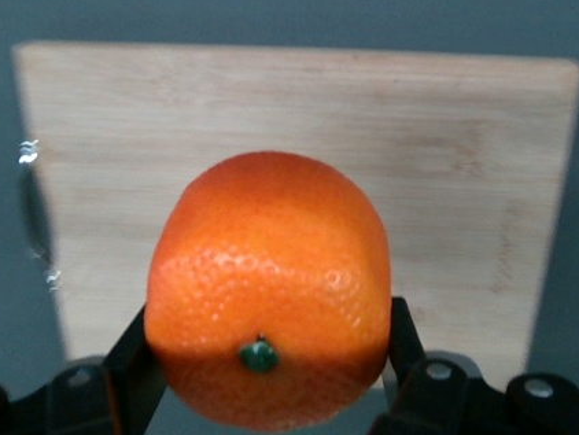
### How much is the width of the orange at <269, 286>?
0.061 m

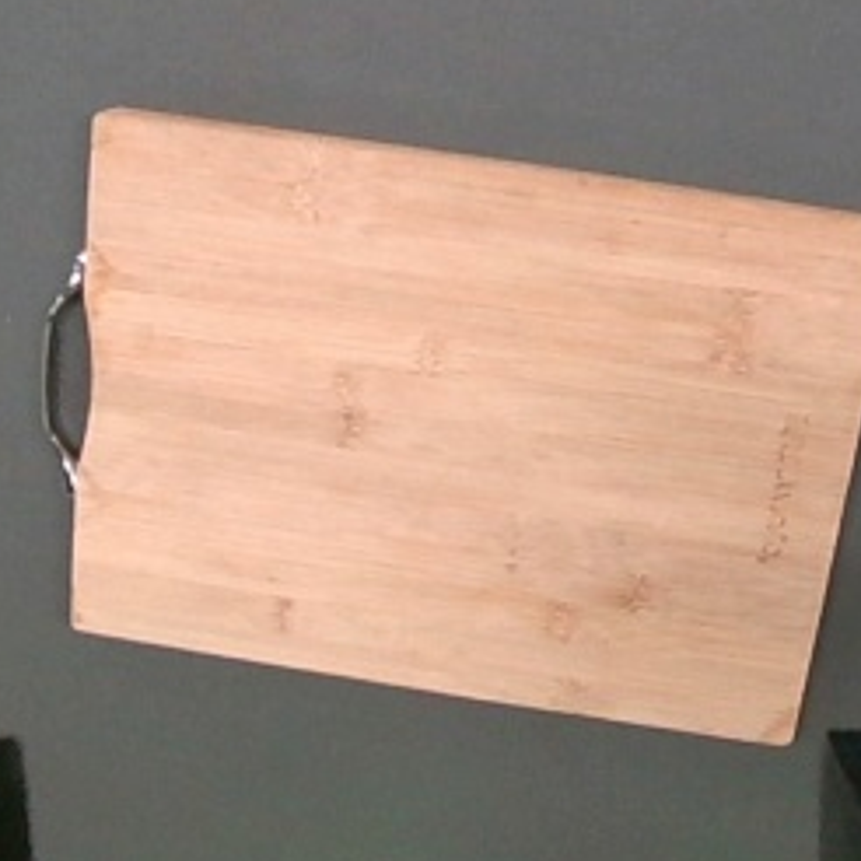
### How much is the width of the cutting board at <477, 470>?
0.324 m

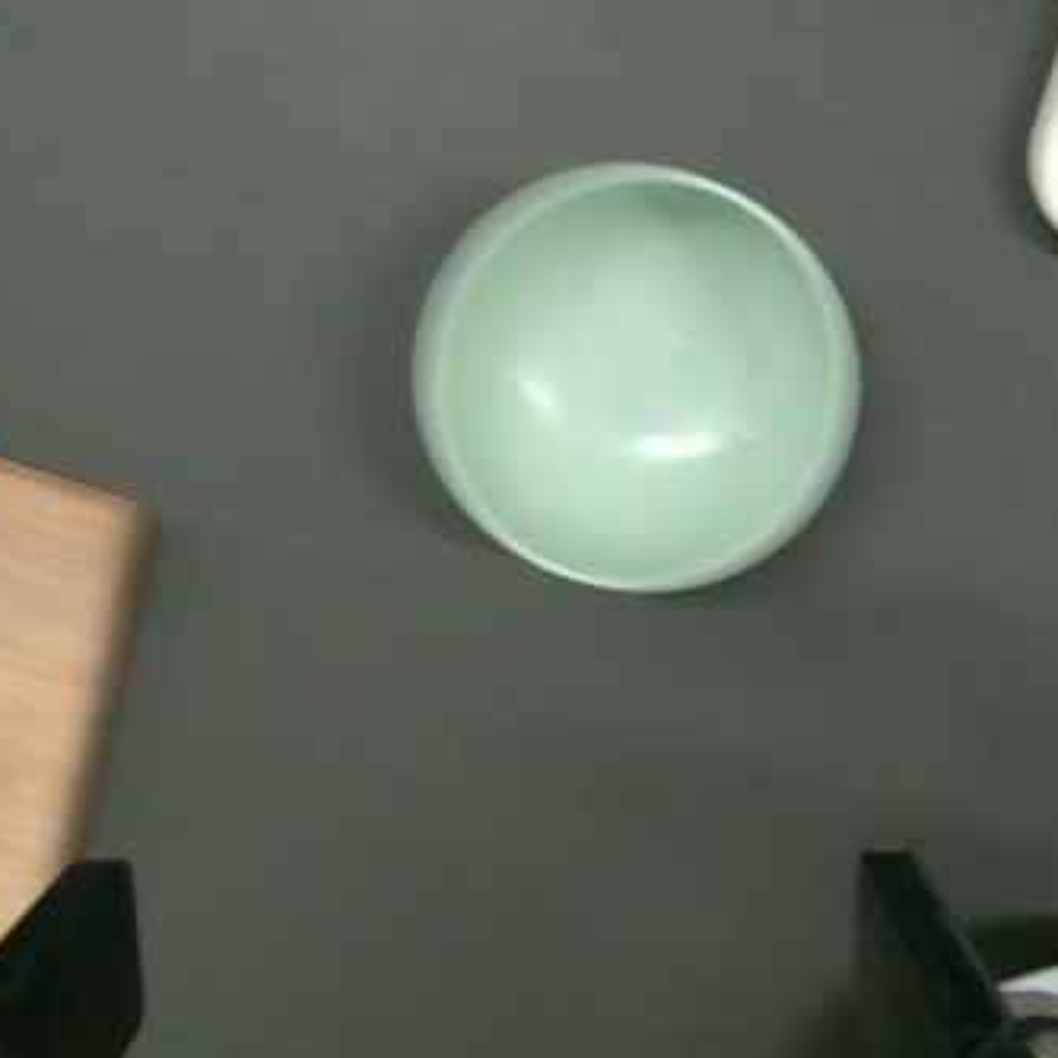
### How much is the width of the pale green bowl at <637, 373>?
0.143 m

